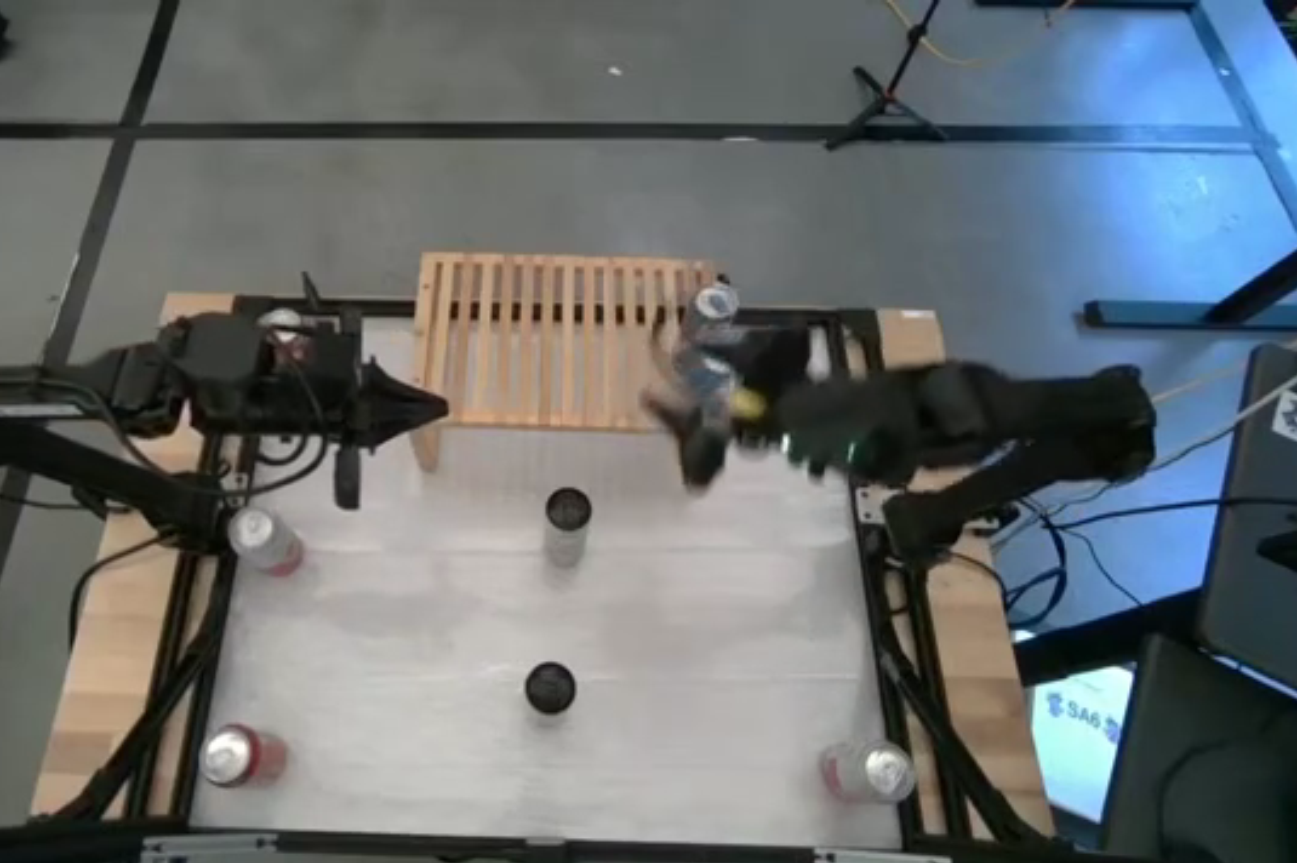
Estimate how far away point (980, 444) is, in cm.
54.9
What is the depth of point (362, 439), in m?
0.66
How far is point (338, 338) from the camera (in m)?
0.62
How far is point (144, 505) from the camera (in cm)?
88.3
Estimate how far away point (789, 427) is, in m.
0.61
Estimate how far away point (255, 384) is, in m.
0.61
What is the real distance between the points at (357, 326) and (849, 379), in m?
0.41
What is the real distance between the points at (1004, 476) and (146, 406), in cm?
81.7
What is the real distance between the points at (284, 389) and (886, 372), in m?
0.47
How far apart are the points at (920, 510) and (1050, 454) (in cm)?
18.3
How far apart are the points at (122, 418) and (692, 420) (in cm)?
45.9
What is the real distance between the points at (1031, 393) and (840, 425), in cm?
18.9
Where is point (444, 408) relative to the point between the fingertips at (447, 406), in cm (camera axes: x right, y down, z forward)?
-0.1, 0.2, -0.8
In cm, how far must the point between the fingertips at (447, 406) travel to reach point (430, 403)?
1.8
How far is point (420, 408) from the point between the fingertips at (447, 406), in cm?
2.8
